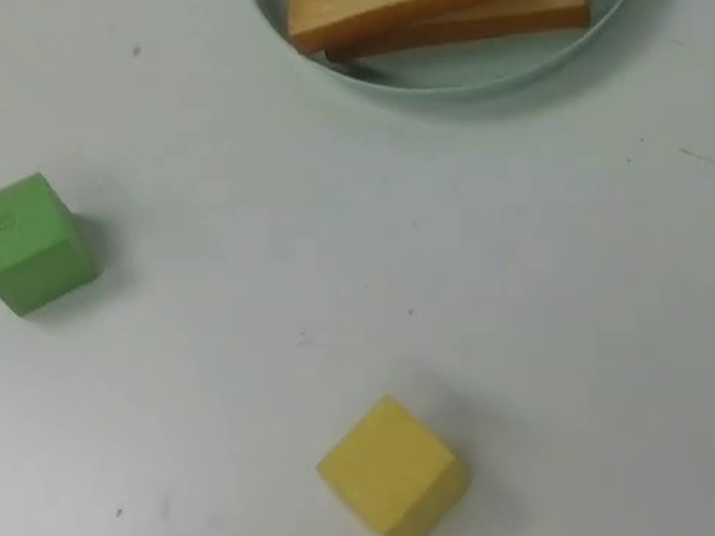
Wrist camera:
> Reading the photo row by row from the top, which of the green cube @ x=36, y=264 or the yellow cube @ x=395, y=474 would you reach first?
the green cube
> If the photo were flipped upside down, which of the yellow cube @ x=395, y=474 or the green cube @ x=36, y=264 would end up nearer the bottom edge?
the green cube
> To widen the gap between the yellow cube @ x=395, y=474 and the green cube @ x=36, y=264 by moving only the green cube @ x=36, y=264, should it be shoved left or right in the image?
left
> Which side, left or right, should the arm veer to deliberately nudge the green cube @ x=36, y=264?
left
